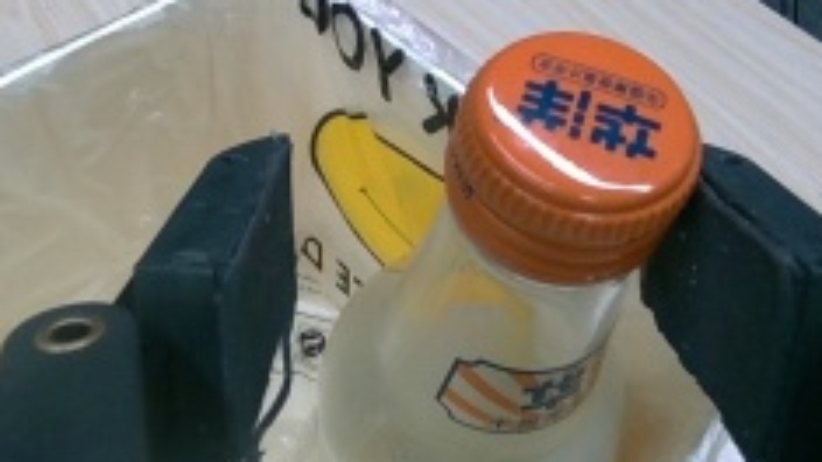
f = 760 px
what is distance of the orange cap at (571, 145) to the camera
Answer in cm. Approx. 8.0 cm.
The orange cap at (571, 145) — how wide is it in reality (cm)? Approx. 2.5 cm.
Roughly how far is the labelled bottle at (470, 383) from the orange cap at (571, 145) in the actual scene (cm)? Approx. 3.9 cm.
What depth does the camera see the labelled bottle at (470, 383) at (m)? Approx. 0.100 m.
